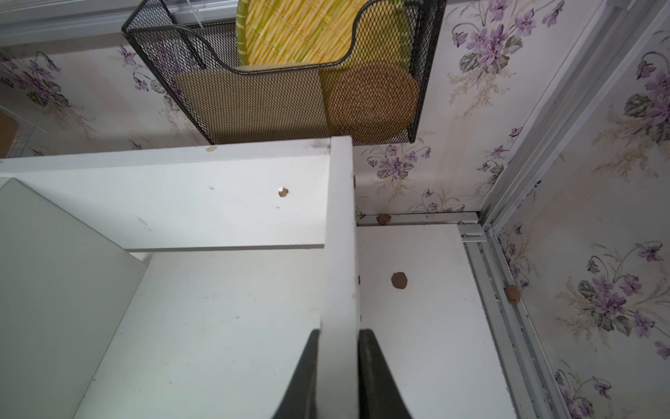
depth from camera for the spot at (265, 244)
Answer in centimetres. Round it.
17 cm
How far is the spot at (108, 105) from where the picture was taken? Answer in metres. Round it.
0.38 m
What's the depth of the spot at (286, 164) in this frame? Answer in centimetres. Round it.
12 cm
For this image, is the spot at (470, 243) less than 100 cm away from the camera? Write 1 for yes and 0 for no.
1
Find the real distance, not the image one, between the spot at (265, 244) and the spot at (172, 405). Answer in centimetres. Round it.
11 cm
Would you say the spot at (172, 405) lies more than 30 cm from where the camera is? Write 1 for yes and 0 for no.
0
